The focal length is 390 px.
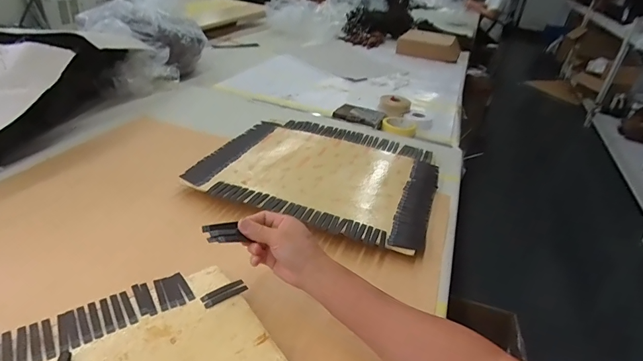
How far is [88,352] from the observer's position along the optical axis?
1.439 feet

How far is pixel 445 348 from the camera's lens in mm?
414

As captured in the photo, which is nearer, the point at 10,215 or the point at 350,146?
the point at 10,215

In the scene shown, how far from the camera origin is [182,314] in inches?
19.45

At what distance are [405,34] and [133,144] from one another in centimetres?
216.7

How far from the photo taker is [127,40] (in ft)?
3.709

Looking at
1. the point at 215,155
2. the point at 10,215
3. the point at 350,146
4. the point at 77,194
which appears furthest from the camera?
the point at 350,146

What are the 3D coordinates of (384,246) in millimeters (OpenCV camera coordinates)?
(104, 111, 658)

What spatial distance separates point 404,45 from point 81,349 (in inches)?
97.53

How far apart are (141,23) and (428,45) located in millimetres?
1813

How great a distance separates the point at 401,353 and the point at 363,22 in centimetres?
202.3

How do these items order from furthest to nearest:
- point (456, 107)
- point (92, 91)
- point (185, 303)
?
point (456, 107) → point (92, 91) → point (185, 303)

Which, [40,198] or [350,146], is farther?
[350,146]

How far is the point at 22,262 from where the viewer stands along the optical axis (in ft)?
1.874

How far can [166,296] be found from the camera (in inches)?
20.29

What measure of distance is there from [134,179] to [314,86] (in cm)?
95.6

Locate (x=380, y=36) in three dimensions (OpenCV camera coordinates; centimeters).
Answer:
(32.6, -80.0, 219.1)

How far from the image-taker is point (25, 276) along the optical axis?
21.74 inches

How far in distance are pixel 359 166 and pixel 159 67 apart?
67.2 centimetres

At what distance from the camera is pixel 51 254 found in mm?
593

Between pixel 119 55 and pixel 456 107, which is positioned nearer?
pixel 119 55

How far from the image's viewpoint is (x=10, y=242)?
584mm

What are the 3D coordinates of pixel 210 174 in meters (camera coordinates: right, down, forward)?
(-0.220, -0.012, 0.782)
